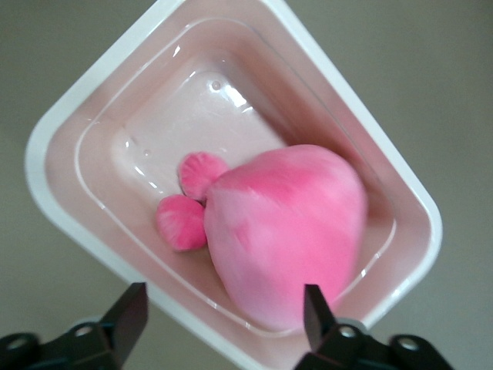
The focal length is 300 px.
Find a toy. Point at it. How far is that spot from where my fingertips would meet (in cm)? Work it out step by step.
Where the fingertips would meet: pixel (228, 294), depth ≈ 16.4 cm
Toy: pixel (280, 219), depth ≈ 25.0 cm
Ahead = object depth - fingertip depth = 25.0 - 16.4 = 8.6 cm
Right of the fingertips ≈ 3.7 cm
Down from the fingertips ≈ -3.2 cm
Distance = sqrt(ahead^2 + right^2 + down^2) = sqrt(8.6^2 + 3.7^2 + (-3.2)^2) = 9.9 cm
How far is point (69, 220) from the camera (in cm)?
22.7
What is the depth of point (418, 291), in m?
0.477
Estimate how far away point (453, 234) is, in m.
0.465
